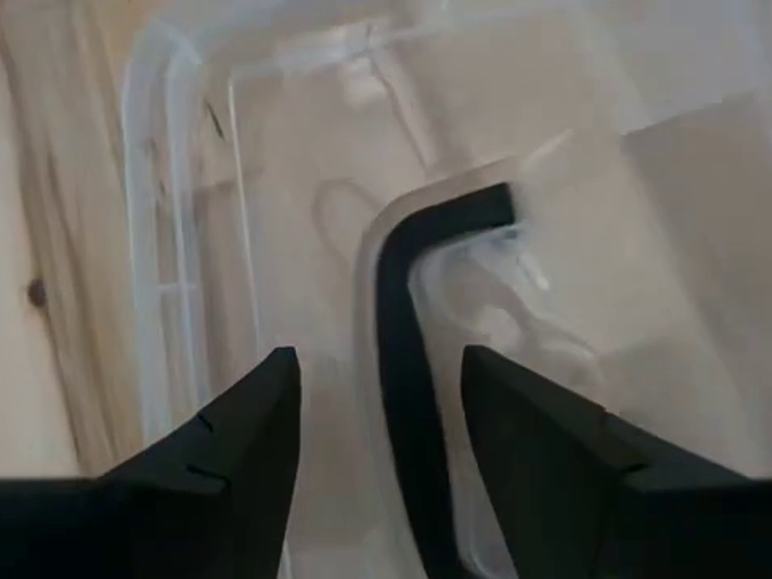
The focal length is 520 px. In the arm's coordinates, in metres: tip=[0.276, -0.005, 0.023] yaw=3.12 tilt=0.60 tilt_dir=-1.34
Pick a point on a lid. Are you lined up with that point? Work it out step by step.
Lid: at (320, 114)
Where the gripper would land if it went straight down: (394, 382)
Gap right in the image ≈ -0.020 m
Gap up in the image ≈ 0.077 m
Image right, in the arm's axes = (cos(yaw), sin(yaw)) = (cos(3.12), sin(3.12)) = (-1.000, 0.022)
Image up, in the arm's axes = (-sin(yaw), cos(yaw)) = (-0.022, -1.000)
Move = gap right · image right + gap up · image up = -0.020 · (-1.000, 0.022) + 0.077 · (-0.022, -1.000) = (0.018, -0.077) m
Target = tip + move = (0.276, -0.005) + (0.018, -0.077) = (0.294, -0.082) m
Length of the move = √(0.018² + (-0.077)²) = 0.079 m
Lined up (within 0.02 m)? 0.079 ≥ 0.02, so no
